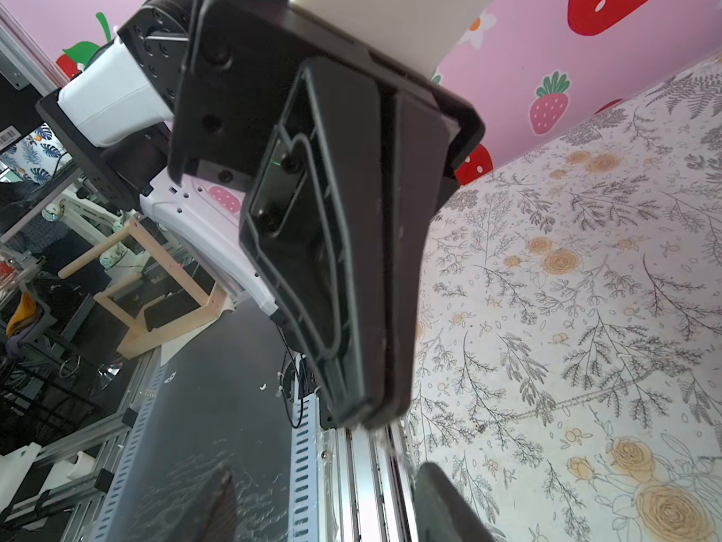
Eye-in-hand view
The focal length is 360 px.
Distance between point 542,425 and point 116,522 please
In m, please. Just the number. 0.611
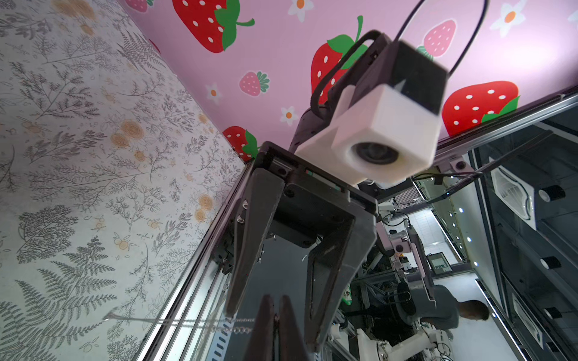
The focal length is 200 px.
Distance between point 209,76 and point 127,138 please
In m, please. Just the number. 0.341
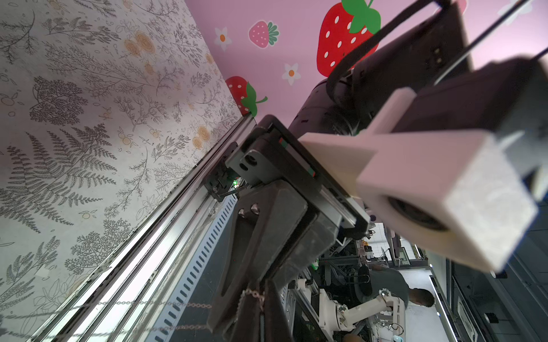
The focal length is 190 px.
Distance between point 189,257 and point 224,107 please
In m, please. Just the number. 0.421
